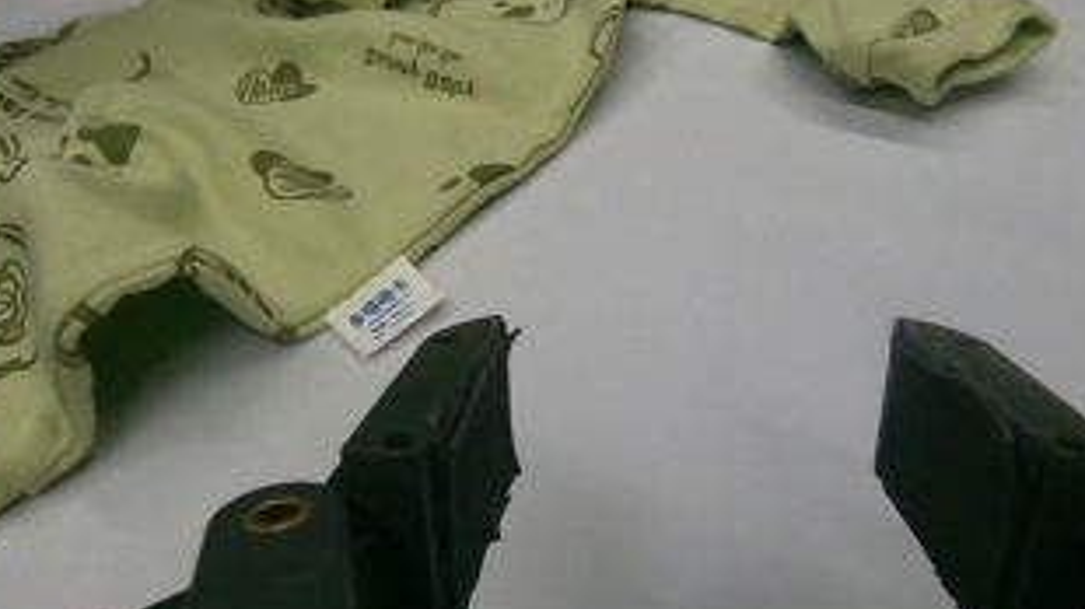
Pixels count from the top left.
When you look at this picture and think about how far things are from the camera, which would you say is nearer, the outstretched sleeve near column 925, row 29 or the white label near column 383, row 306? white label
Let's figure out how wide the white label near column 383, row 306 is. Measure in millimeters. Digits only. 25
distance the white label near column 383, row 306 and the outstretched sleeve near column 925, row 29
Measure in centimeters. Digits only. 18.5
